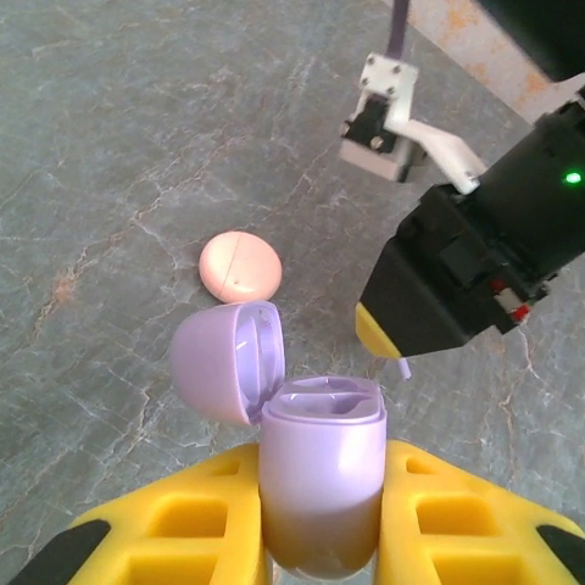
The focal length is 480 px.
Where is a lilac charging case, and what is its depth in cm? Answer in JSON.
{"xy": [322, 447], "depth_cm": 6.7}
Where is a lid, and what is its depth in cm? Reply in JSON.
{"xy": [227, 354], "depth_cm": 7.3}
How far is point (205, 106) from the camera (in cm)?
38.1
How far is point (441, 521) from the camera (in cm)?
7.0
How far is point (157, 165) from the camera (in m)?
0.327
